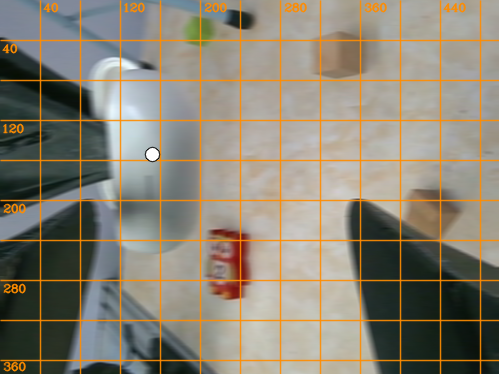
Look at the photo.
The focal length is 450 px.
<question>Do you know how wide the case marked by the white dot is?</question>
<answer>30 mm</answer>
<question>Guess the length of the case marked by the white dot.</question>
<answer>63 mm</answer>
